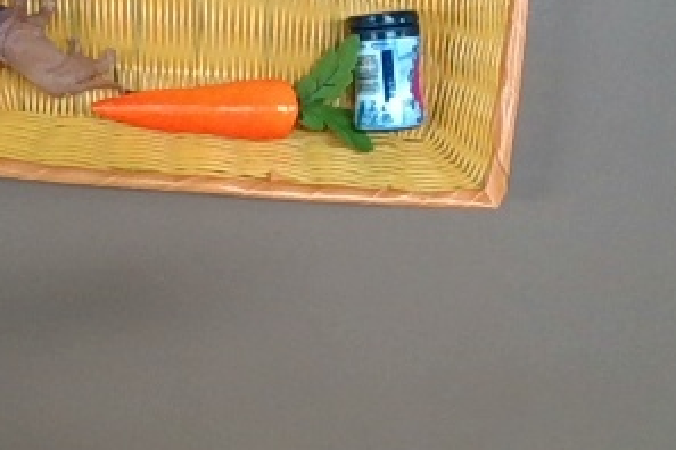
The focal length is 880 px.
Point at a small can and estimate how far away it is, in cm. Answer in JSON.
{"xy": [390, 64], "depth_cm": 58.1}
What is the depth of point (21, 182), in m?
0.640
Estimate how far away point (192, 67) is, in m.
0.627
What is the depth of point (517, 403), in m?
0.672
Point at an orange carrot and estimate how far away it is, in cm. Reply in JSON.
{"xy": [253, 107], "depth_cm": 59.8}
